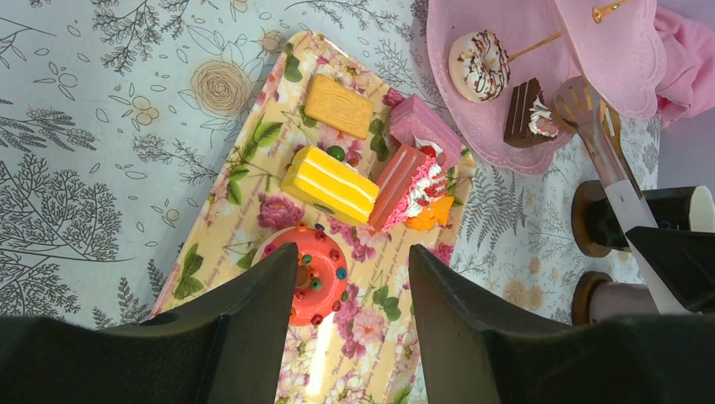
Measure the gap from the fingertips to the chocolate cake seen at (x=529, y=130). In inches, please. 12.2 inches
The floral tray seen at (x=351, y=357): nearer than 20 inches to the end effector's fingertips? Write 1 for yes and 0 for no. 1
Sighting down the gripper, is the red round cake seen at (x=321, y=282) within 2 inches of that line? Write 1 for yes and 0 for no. 0
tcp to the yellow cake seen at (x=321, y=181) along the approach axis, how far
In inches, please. 3.7 inches
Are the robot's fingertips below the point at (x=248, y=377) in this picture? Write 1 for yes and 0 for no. 0
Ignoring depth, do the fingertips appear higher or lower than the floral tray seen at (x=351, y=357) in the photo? higher
